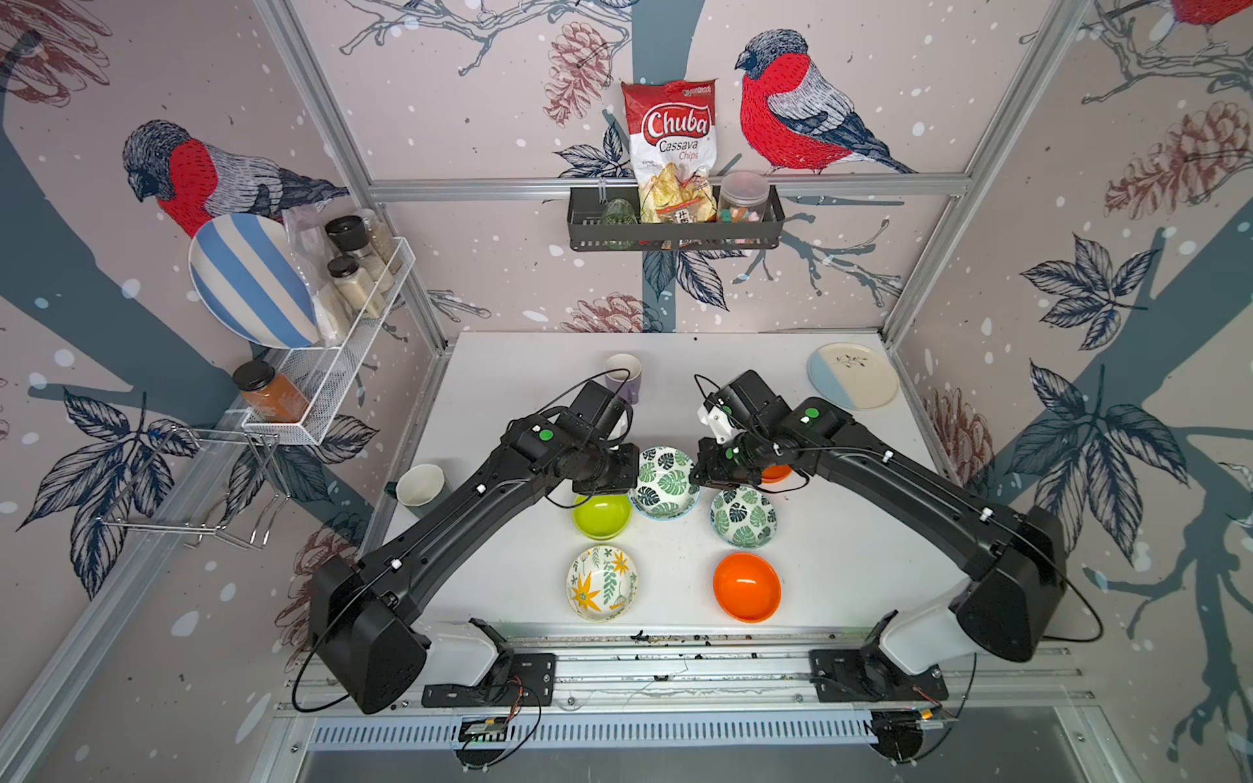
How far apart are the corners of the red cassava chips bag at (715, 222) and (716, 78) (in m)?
0.243
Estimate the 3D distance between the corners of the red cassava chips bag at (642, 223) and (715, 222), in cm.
14.2
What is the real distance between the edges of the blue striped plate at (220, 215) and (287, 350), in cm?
20.2
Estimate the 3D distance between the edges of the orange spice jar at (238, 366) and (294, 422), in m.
0.096
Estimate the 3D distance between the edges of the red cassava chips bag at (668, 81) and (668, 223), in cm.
23.1
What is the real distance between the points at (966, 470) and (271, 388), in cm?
124.4
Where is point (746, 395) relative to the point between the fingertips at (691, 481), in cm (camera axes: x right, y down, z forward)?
5.3, -14.6, -16.7
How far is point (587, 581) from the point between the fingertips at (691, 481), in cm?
26.7
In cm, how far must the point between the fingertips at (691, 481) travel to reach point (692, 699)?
33.2
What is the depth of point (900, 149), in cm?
92.0
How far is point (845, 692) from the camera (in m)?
0.727
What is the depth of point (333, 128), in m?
0.835
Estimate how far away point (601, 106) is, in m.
0.867
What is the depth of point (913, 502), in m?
0.474
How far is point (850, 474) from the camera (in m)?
0.518
